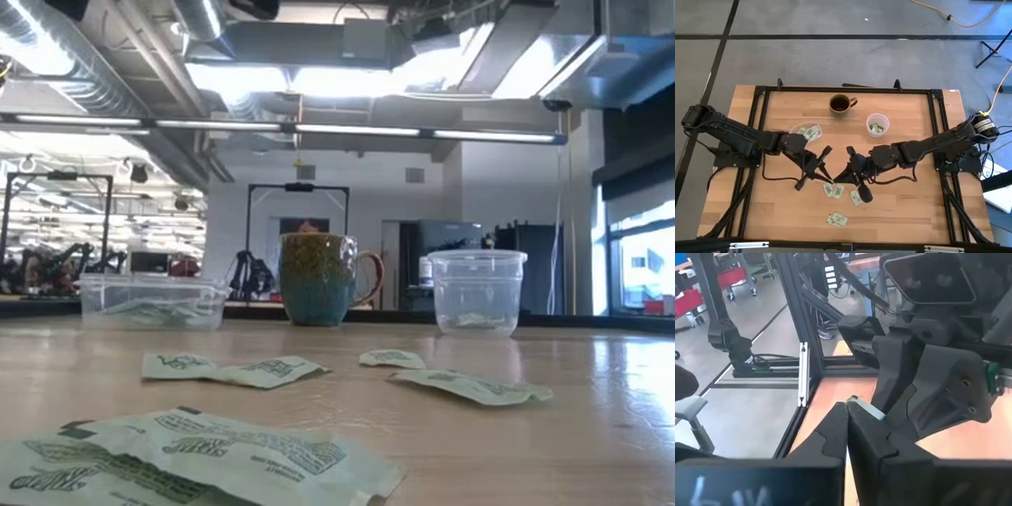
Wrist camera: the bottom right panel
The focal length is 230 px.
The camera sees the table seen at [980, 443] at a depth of 39.1 centimeters.
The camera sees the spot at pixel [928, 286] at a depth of 14.9 centimeters.
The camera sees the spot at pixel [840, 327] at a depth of 21.2 centimeters.
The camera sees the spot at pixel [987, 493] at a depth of 3.8 centimeters.
